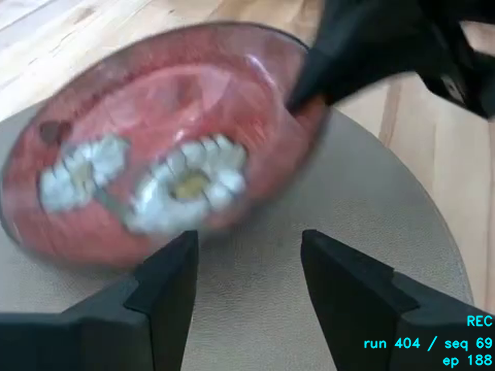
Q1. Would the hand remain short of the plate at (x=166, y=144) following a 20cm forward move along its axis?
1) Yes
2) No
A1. 2) No

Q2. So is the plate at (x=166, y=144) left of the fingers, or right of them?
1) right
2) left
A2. 2) left

